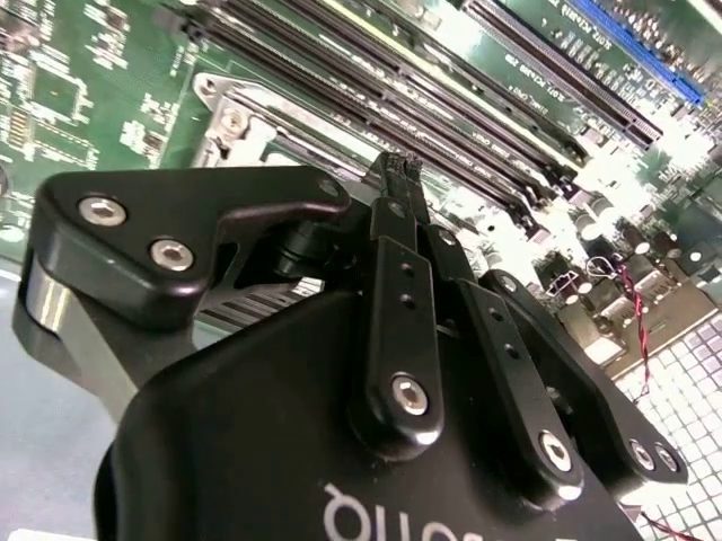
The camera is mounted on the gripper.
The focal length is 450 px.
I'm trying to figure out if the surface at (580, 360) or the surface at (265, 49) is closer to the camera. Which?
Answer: It looks like the surface at (580, 360) is nearer.
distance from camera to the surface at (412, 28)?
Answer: Estimated at 14.3 centimeters.
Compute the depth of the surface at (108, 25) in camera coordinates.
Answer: About 14.1 centimeters from the camera.
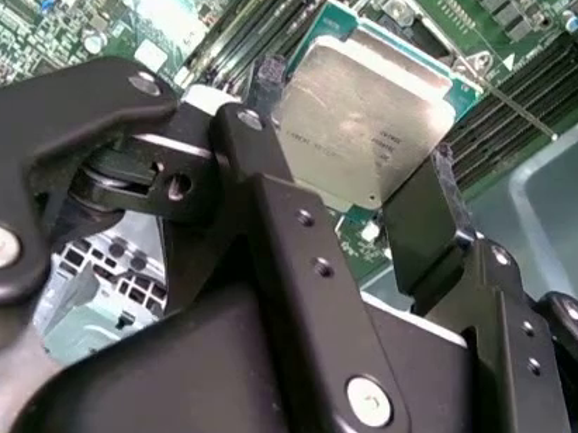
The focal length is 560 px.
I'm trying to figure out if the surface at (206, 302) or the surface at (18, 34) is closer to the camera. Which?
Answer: It looks like the surface at (206, 302) is nearer.
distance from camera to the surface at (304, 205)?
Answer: Estimated at 9.3 centimeters.
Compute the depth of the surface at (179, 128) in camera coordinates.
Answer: About 11.2 centimeters from the camera.
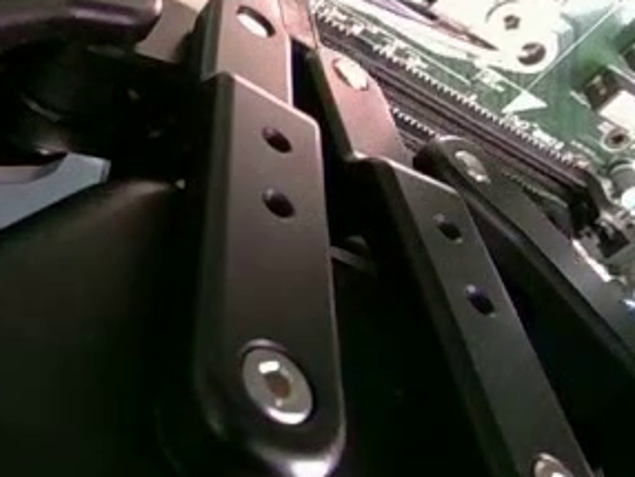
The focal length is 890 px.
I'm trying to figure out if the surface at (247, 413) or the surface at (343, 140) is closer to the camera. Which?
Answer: It looks like the surface at (247, 413) is nearer.
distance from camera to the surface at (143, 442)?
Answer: Estimated at 6.9 centimeters.
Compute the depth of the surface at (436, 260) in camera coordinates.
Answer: About 9.9 centimeters from the camera.
